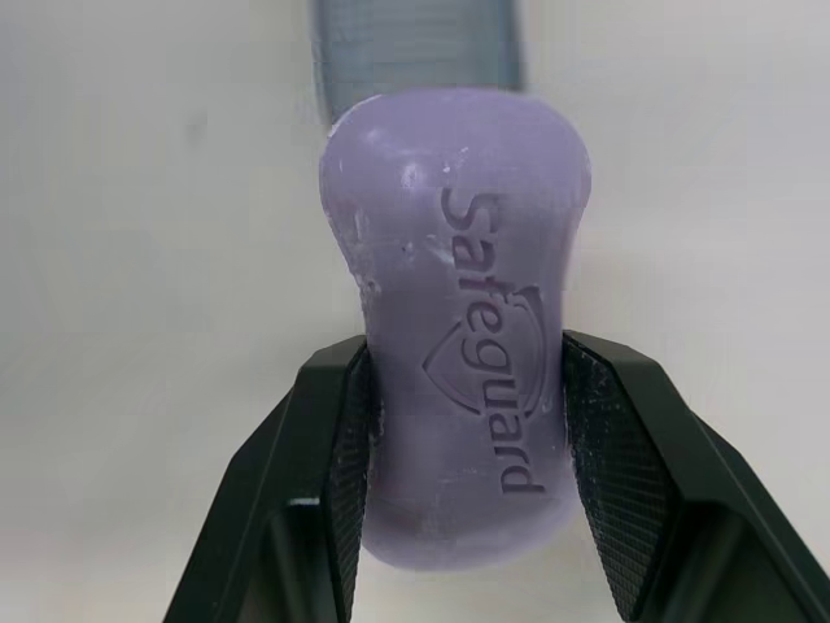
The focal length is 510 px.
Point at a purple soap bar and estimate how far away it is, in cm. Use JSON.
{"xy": [454, 188], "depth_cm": 8.0}
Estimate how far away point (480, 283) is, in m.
0.08
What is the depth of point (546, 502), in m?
0.09
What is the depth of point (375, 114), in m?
0.08
